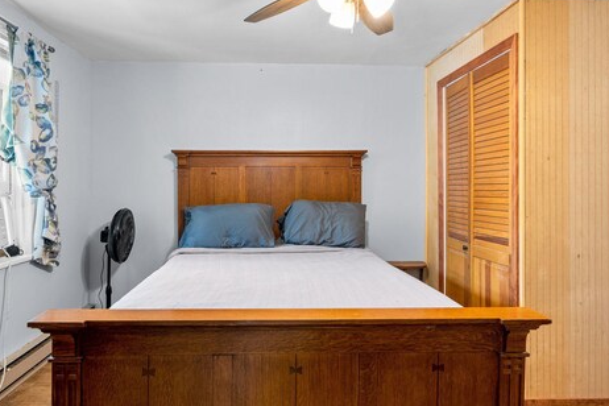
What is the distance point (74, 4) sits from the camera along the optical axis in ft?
8.26

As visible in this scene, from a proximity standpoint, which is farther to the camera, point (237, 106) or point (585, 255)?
point (237, 106)

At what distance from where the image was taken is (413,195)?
13.1 feet

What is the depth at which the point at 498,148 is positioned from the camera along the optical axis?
9.21ft

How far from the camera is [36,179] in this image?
2.63 m

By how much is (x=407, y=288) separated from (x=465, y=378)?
0.65 m

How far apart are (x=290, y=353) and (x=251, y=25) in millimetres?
2184

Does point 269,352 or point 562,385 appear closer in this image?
point 269,352

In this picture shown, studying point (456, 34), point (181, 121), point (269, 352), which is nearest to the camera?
point (269, 352)

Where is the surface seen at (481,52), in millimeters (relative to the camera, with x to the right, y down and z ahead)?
(1186, -1015, 3006)

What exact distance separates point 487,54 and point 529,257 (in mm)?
1335

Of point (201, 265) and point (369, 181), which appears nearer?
point (201, 265)

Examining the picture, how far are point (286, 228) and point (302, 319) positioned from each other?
204 cm

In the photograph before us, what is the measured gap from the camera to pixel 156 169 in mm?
3721

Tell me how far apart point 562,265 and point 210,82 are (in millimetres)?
2934

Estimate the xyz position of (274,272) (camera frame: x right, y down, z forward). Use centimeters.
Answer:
(-18, 41, 260)

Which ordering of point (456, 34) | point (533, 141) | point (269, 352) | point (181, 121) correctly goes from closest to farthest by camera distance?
point (269, 352) → point (533, 141) → point (456, 34) → point (181, 121)

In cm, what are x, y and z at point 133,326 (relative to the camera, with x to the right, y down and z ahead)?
(-61, 44, 151)

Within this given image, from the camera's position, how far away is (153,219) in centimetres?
372

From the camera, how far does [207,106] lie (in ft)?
12.3

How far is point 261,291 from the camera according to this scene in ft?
6.98

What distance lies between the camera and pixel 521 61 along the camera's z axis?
2575 mm

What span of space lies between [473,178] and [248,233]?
5.55 feet
